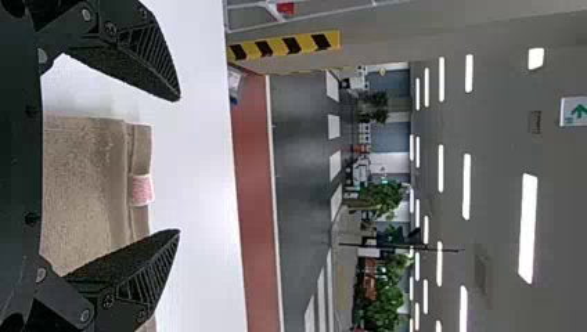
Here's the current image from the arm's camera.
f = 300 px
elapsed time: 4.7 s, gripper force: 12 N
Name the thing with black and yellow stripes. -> A hazard-striped bar or strip
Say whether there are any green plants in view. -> Yes, there are green plants in the background.
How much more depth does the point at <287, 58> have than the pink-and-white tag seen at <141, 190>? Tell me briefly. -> Depth difference is 6.2 ft.
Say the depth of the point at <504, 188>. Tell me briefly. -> 13.3 ft, roughly.
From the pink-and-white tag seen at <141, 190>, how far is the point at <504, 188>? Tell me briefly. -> Close to 15.9 ft.
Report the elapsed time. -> 4.7 s
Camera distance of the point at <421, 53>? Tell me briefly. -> Somewhere near 7.1 ft.
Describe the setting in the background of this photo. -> It is a large indoor space with a dark floor, plants and rows of ceiling lights.
